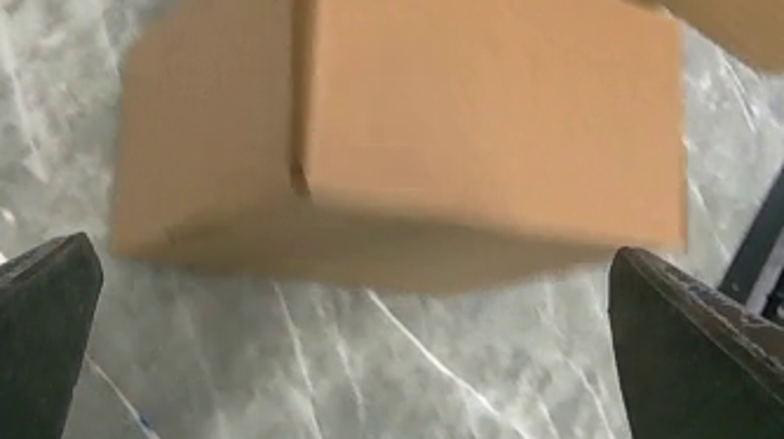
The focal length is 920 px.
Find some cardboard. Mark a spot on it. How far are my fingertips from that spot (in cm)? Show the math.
Where the fingertips would meet: at (347, 265), depth ~ 14.9 cm
Cardboard: at (390, 104), depth ~ 18.1 cm
Ahead = object depth - fingertip depth = 18.1 - 14.9 = 3.2 cm
Right of the fingertips ~ 0.7 cm
Down from the fingertips ~ -2.8 cm
Distance = sqrt(ahead**2 + right**2 + down**2) = sqrt(3.2**2 + 0.7**2 + (-2.8)**2) = 4.3 cm
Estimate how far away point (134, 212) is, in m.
0.237
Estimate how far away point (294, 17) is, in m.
0.176
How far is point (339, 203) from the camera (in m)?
0.176
